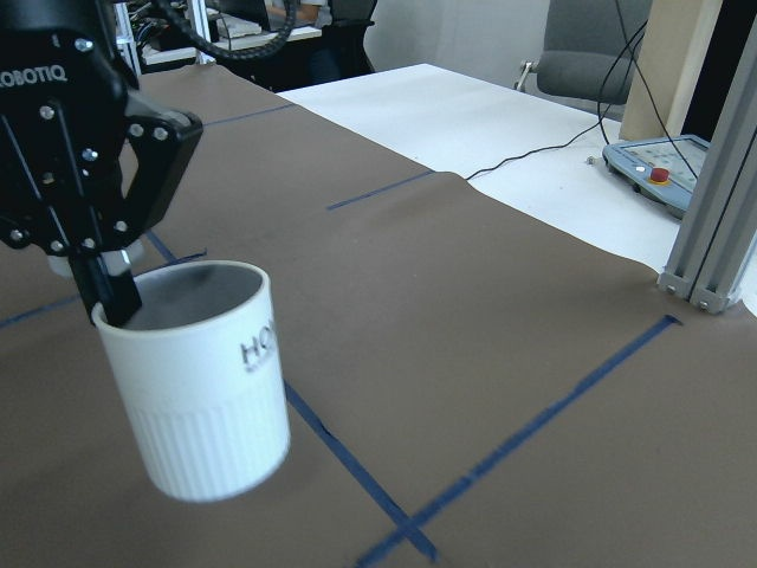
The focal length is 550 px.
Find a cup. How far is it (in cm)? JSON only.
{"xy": [204, 397], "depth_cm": 28.6}
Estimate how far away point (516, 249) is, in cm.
64.4
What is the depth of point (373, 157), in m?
0.865
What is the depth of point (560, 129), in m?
1.243
